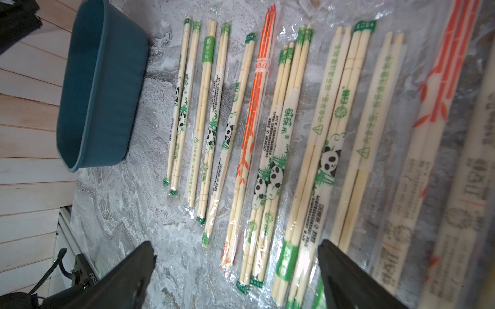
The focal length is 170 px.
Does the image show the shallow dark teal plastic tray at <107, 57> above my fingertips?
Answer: Yes.
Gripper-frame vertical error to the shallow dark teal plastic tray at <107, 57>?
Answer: Up: 91 millimeters.
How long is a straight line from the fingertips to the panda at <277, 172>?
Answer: 67 millimeters.
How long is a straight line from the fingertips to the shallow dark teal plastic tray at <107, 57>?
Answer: 281 millimeters.
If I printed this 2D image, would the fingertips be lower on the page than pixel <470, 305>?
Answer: No.
